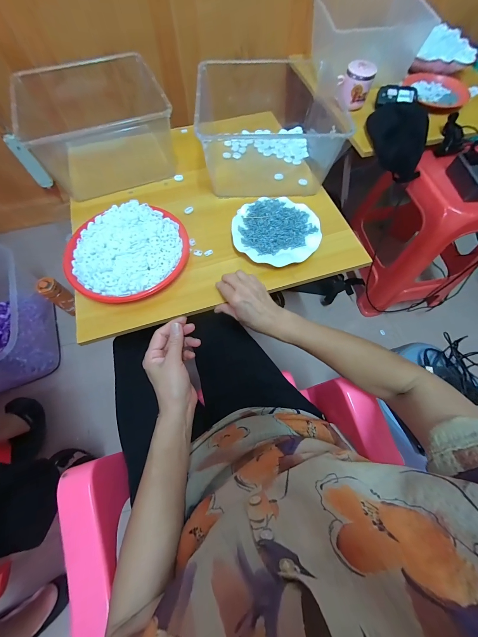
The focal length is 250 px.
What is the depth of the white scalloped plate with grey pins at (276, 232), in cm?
53.3
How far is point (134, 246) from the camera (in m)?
0.48
